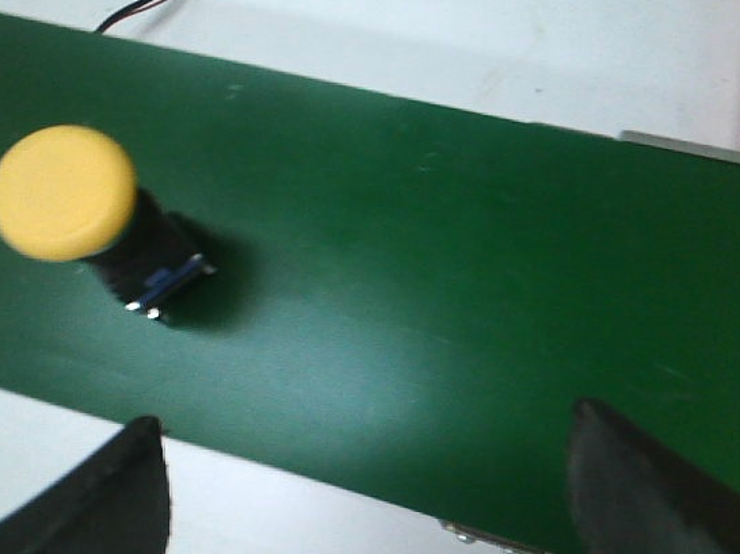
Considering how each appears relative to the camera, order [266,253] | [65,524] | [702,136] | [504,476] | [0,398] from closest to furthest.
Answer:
[65,524] < [504,476] < [266,253] < [0,398] < [702,136]

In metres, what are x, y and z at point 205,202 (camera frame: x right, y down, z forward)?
(-0.062, -0.028, 0.251)

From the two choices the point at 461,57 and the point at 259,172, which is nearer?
the point at 259,172

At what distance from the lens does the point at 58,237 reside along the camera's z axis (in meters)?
0.169

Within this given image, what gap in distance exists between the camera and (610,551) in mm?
99

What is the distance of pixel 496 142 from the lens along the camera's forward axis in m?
0.253

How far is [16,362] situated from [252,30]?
8.07 inches

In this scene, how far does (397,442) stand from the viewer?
227mm

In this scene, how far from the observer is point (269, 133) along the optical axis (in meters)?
0.257

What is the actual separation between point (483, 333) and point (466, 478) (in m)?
0.049

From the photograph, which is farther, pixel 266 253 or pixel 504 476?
pixel 266 253

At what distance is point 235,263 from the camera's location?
0.802 feet

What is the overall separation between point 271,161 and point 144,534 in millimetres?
176

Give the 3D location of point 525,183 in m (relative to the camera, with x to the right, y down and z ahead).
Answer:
(0.057, -0.035, 0.248)

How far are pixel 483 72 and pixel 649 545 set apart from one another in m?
0.288

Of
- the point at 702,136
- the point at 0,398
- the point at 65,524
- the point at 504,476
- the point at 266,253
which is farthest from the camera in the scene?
the point at 702,136

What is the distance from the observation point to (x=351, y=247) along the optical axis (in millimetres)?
245

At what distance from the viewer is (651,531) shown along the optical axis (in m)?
0.086

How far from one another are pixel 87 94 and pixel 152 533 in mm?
211

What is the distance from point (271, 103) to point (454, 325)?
0.112 m

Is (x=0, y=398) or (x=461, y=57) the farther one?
(x=461, y=57)

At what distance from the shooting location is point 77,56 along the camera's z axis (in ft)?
0.880

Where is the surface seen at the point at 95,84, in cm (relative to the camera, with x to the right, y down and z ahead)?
(-10.9, -7.6, 26.5)
